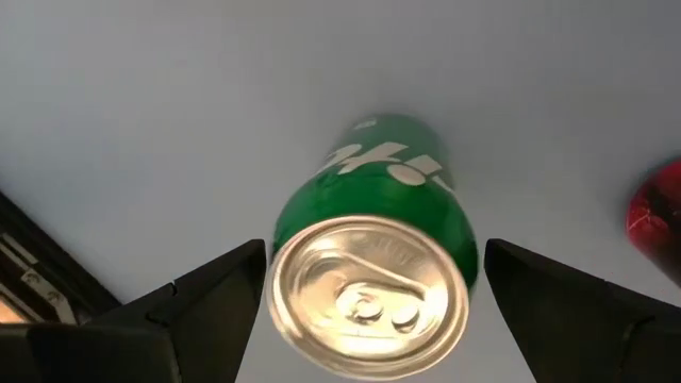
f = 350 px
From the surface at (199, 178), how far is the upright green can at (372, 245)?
about 17.2 centimeters
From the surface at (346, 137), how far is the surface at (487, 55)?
about 8.3 centimeters
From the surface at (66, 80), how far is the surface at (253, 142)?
about 12.2 centimeters
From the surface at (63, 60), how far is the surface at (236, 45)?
about 11.1 centimeters
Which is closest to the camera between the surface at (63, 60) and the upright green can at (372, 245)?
the upright green can at (372, 245)
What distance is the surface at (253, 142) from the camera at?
about 21.1 centimeters
